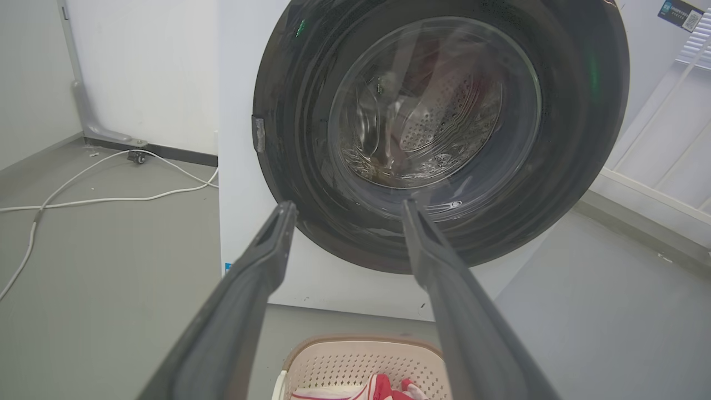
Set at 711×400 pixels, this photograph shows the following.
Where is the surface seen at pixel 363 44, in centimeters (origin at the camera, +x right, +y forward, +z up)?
(1.1, 33.6, 18.3)

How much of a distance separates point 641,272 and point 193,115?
1.901 meters

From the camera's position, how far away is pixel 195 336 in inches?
2.34

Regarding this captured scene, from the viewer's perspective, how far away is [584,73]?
33.8cm

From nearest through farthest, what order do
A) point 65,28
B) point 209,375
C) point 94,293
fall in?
point 209,375 → point 94,293 → point 65,28

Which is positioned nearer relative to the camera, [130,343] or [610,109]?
[610,109]

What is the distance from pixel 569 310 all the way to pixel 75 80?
1.788 meters

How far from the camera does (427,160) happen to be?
0.492 metres

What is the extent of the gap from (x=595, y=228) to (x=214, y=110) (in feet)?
5.982

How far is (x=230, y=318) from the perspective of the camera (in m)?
0.065

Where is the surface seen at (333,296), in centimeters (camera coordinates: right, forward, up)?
(-4.9, 60.9, -23.6)

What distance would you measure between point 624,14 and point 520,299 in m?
0.769

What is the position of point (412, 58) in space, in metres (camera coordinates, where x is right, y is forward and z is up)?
(0.080, 0.379, 0.187)

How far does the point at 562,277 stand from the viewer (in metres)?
0.959

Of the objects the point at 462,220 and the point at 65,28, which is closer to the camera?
the point at 462,220

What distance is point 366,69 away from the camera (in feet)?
1.231

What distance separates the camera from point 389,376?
51.8 cm

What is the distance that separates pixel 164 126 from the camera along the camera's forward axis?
1002mm

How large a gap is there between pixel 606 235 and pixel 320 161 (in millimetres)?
1573

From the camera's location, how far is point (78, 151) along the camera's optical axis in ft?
3.178

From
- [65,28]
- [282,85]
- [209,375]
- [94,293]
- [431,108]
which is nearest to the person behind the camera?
[209,375]

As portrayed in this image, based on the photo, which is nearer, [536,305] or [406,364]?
[406,364]

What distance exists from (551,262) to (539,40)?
0.977 meters
